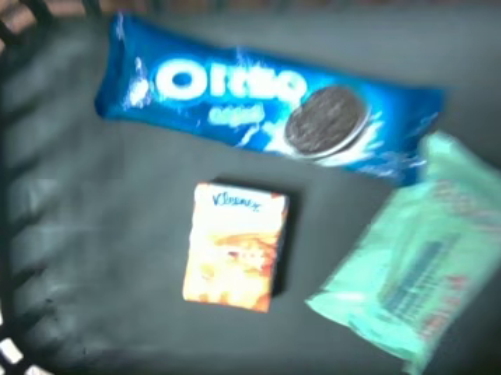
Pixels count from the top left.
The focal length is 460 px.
Operator: Should I tell a person facing the camera to turn to their right from the blue Oreo pack at [262, 104] to find the pale green soft pack at [431, 259]?
Robot: no
Operator: If someone named the wrong side of the pale green soft pack at [431, 259] for the blue Oreo pack at [262, 104] from the camera's view, which side would a correction say: left or right?
Robot: left
Operator: If a waterline drawn on the image rose steadily from its bottom edge, which of the pale green soft pack at [431, 259] or the blue Oreo pack at [262, 104] would it reach last?
Robot: the blue Oreo pack
